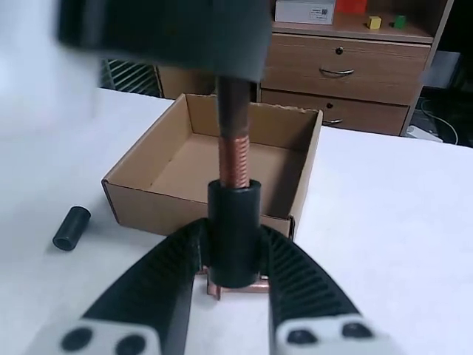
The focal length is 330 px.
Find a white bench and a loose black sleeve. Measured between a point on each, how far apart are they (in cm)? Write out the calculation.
White bench: at (384, 222), depth ≈ 30.0 cm
Loose black sleeve: at (71, 228), depth ≈ 27.4 cm
Difference in the image plane ≈ 26.8 cm
Depth difference = 30.0 − 27.4 = 2.6 cm
Total distance = √(difference in the image plane² + depth difference²) = √(26.8² + 2.6²) = 26.9 cm
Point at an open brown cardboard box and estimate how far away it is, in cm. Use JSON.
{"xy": [148, 200], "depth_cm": 26.1}
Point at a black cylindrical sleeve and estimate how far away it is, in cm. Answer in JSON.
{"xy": [234, 230], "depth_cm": 11.5}
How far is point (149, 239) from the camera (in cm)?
28.2
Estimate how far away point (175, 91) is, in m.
1.362
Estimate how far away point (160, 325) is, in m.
0.078
